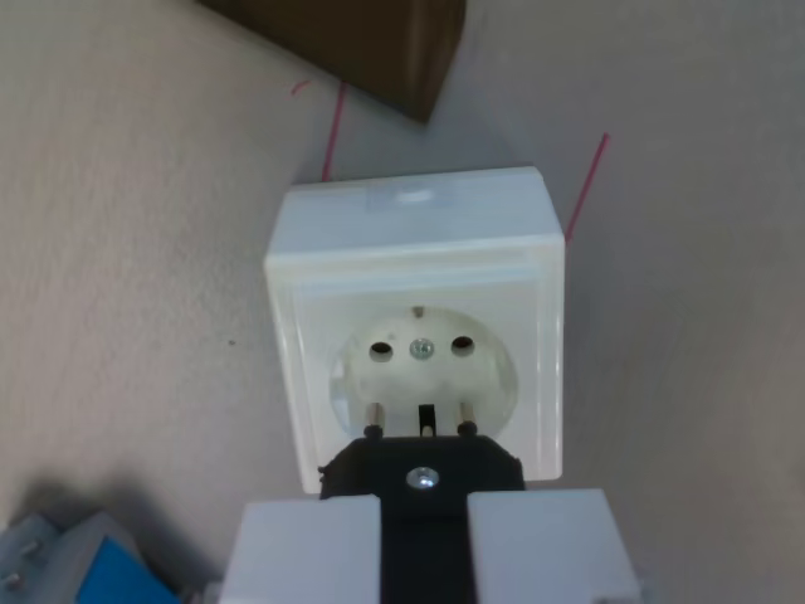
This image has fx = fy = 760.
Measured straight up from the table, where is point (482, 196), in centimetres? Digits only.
2.3
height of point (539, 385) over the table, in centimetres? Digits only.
5.1
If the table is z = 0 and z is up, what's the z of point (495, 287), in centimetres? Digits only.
5.1
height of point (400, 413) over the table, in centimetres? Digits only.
3.7
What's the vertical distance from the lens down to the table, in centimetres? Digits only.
19.0
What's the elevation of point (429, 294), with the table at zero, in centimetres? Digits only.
5.2
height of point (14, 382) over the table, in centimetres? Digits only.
0.0
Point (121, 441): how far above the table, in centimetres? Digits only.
0.0
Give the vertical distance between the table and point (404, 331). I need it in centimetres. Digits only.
3.7
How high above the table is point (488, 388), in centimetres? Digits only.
4.2
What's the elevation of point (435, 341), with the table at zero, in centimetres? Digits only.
3.6
